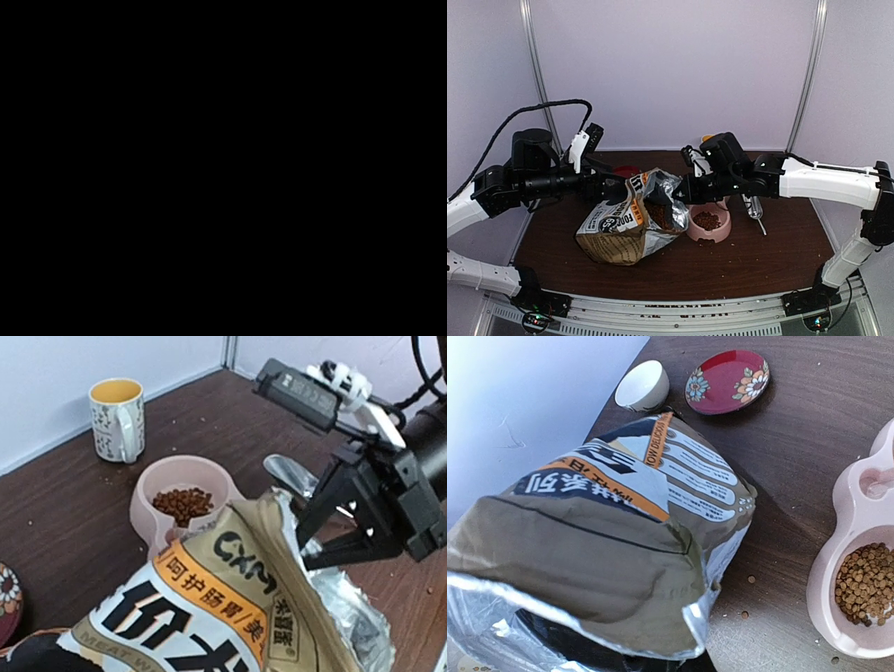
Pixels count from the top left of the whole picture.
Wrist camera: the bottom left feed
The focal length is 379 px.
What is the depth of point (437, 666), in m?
0.418
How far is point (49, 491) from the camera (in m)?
0.565
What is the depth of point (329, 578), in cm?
26.0
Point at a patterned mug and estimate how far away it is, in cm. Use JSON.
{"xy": [117, 419], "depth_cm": 55.1}
